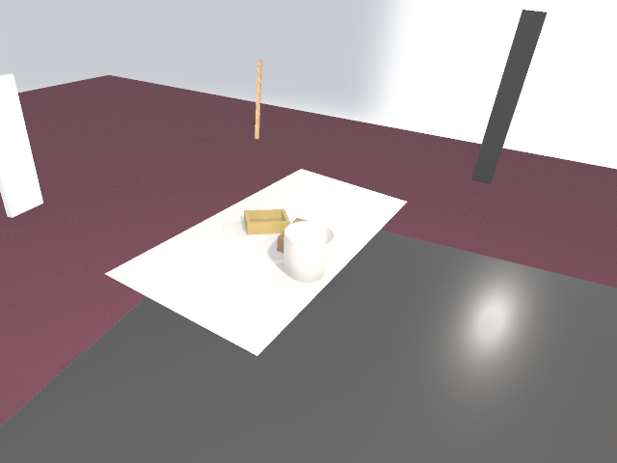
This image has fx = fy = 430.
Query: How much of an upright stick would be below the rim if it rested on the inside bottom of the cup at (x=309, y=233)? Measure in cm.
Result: ~8.0 centimetres
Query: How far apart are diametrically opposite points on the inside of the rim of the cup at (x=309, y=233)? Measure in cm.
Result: ~9.2 centimetres
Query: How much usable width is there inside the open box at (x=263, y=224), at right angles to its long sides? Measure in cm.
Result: ~4.9 centimetres
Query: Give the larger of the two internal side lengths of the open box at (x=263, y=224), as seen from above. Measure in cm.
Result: ~8.0 centimetres
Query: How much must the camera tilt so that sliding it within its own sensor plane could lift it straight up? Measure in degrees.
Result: ~30°
